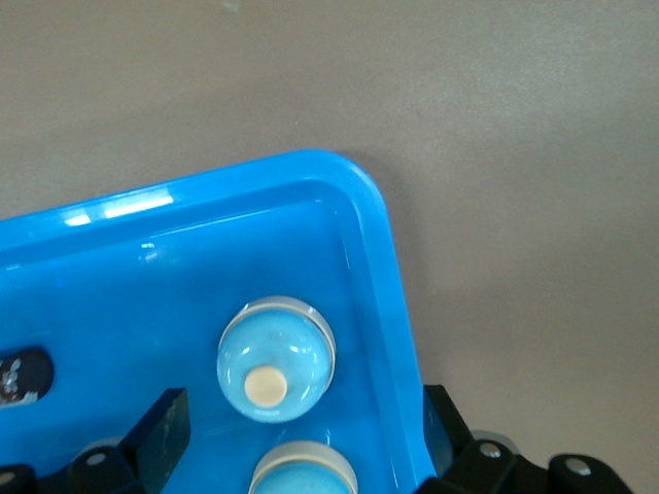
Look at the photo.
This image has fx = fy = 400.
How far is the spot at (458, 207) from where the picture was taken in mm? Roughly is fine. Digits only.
212
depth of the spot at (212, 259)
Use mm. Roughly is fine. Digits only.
219
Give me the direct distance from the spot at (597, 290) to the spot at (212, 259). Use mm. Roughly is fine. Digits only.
212
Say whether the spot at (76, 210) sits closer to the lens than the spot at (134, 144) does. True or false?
True.
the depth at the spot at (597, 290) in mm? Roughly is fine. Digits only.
216
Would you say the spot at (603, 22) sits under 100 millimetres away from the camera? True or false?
False.
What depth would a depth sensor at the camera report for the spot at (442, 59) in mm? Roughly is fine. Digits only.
201
